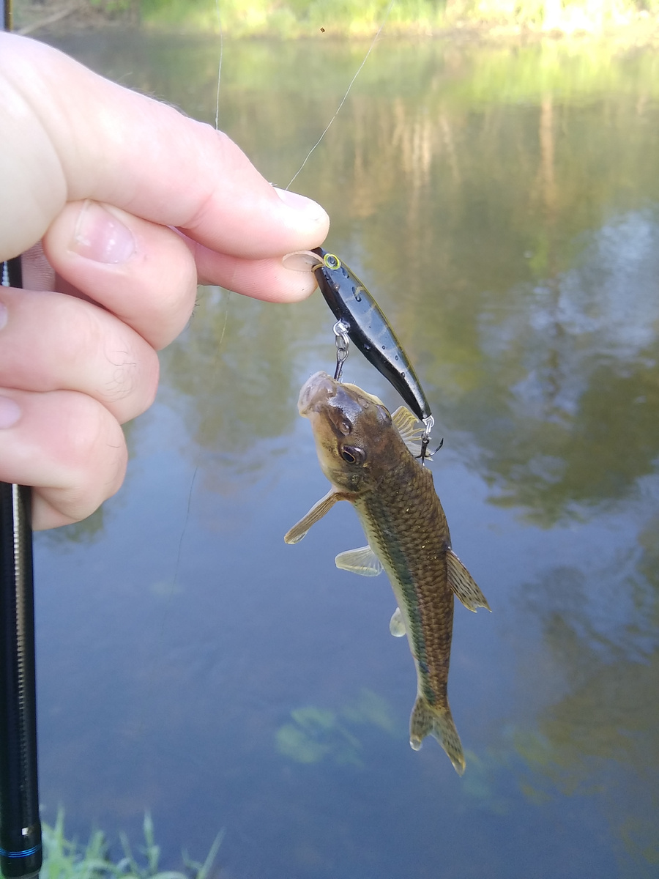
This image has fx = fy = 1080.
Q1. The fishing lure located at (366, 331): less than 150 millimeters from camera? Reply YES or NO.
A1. NO

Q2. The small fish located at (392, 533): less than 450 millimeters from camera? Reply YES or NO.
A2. YES

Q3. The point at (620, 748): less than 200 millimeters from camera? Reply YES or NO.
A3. NO

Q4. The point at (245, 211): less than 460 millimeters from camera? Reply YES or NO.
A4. YES

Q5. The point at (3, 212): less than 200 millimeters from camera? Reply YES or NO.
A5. YES

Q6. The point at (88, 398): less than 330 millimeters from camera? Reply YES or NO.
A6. YES

